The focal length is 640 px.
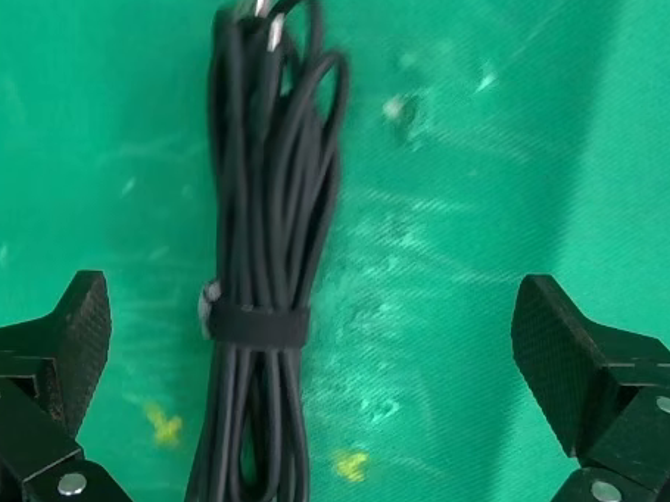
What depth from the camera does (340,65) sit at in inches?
7.12

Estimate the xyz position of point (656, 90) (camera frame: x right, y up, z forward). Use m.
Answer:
(0.093, 0.047, 0.196)

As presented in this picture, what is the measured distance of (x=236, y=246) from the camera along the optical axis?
0.605 feet

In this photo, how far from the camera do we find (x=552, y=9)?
0.626 ft

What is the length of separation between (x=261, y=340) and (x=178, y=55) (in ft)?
0.29

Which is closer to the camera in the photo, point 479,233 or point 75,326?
point 75,326

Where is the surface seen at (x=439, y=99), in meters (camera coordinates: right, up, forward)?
(0.031, 0.046, 0.196)

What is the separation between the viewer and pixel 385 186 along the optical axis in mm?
201

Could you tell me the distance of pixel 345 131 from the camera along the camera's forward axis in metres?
0.20

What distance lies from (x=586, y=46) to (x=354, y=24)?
0.07 meters

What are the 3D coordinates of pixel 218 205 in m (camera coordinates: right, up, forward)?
(-0.035, 0.013, 0.187)

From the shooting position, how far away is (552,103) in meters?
0.20

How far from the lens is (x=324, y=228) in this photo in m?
0.19

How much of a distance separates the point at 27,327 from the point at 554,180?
0.505 feet

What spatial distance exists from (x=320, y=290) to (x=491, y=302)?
2.13 inches

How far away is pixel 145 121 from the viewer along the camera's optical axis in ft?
0.64

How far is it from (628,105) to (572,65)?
0.81 inches

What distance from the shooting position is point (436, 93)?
19.5cm

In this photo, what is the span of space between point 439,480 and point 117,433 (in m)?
0.11

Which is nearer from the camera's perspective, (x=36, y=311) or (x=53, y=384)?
(x=53, y=384)

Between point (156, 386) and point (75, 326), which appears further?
point (156, 386)
